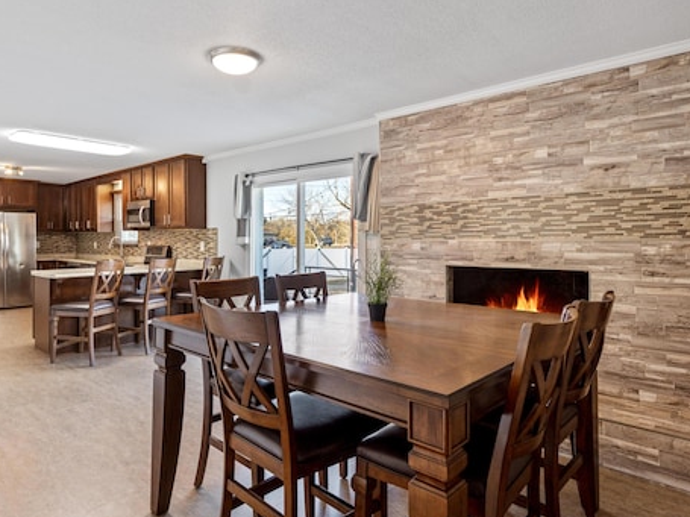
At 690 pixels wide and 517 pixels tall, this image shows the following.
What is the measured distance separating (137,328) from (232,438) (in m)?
3.91

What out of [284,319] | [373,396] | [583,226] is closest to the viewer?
[373,396]

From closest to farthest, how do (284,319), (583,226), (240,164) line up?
(284,319) → (583,226) → (240,164)

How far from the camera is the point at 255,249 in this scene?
5.67 metres

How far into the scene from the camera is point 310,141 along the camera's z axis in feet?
16.1

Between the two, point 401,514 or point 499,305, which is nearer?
point 401,514

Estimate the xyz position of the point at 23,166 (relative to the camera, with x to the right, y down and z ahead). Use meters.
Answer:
(-4.51, -1.30, 6.39)

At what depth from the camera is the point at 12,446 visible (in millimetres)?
2620

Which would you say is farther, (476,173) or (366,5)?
(476,173)

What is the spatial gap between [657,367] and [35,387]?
428cm

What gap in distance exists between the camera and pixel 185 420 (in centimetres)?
308

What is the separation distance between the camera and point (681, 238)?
2.72 meters

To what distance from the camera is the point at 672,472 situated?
2.65m

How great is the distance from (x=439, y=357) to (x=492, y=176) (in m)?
2.25

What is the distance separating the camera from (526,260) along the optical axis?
3315 millimetres

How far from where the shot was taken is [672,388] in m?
2.73

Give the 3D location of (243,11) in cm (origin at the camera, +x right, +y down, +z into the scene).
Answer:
(-48, -116, 223)

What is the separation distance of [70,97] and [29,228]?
556cm

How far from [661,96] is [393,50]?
1.49 meters

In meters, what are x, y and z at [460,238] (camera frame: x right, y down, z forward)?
(0.84, -0.15, 3.62)

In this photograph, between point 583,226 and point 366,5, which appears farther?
point 583,226

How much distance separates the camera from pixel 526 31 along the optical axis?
100 inches

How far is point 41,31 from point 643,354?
3.67 metres
